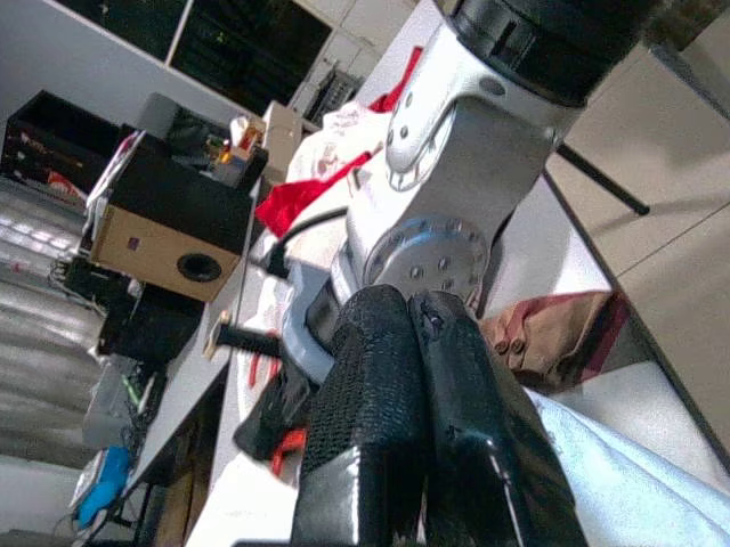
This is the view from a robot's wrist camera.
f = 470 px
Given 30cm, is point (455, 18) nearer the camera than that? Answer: yes
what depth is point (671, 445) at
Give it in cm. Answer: around 21.1cm
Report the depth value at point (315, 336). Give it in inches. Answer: around 8.4in
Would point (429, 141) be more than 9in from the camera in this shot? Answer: no
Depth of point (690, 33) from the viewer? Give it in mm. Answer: around 1129mm
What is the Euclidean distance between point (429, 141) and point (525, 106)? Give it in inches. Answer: around 1.3in
